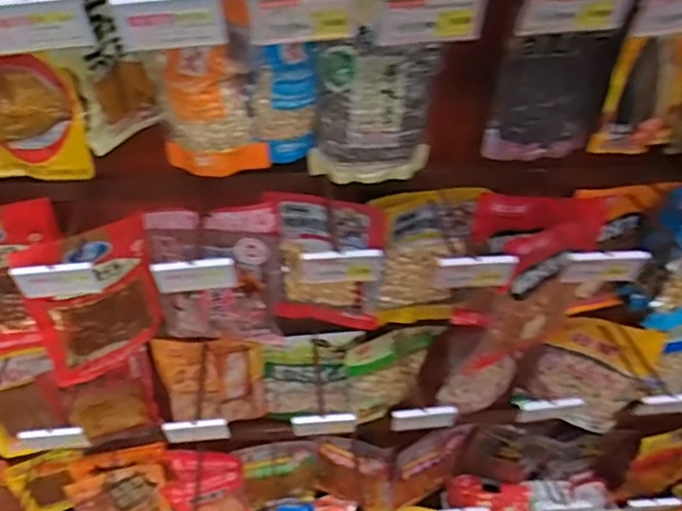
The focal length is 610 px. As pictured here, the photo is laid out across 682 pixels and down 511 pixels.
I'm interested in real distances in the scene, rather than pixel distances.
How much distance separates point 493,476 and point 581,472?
0.755ft

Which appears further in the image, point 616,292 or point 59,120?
point 616,292

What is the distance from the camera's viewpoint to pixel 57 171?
710mm

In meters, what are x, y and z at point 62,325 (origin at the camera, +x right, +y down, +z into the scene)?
(-0.367, 0.093, 0.777)

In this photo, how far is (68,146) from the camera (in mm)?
701

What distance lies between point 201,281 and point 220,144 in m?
0.174

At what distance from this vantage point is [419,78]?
2.334 feet

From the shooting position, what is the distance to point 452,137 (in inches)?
31.28

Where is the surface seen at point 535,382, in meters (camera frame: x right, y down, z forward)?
(0.376, 0.247, 1.206)

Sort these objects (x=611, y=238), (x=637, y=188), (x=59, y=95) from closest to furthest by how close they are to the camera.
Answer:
(x=59, y=95)
(x=637, y=188)
(x=611, y=238)

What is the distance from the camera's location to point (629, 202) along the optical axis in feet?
2.938

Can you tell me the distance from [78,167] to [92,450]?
2.197 feet

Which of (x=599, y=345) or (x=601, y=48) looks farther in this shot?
(x=599, y=345)

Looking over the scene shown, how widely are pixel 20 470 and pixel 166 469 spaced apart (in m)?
0.274

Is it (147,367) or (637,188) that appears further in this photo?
(147,367)

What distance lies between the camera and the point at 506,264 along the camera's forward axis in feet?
2.189

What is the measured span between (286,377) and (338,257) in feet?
1.561

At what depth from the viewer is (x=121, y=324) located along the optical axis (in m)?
0.850

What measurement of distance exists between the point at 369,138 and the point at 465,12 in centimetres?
27.3

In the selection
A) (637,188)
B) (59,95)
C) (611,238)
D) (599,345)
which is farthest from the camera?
(599,345)

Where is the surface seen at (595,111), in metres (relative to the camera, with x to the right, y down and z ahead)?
(0.315, -0.179, 0.778)

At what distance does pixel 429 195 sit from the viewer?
31.92 inches

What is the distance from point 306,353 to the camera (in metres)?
1.000
